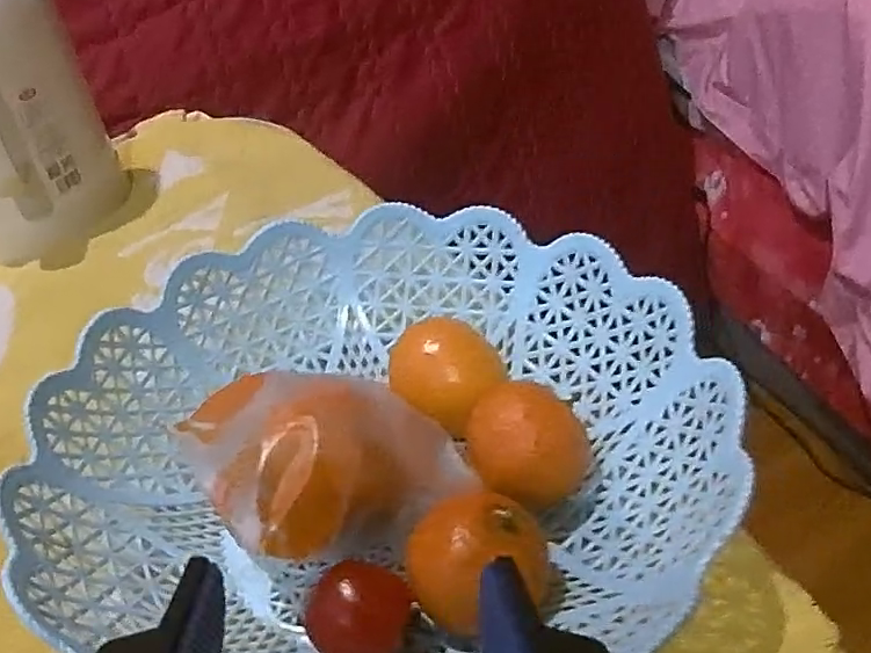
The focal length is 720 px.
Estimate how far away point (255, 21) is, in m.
0.877
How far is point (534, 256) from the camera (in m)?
0.253
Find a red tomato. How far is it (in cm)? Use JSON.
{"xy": [362, 604], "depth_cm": 17.8}
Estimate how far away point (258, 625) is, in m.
0.206
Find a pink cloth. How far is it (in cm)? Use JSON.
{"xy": [858, 23], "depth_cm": 65.7}
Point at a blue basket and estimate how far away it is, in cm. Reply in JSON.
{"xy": [104, 510], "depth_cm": 21.7}
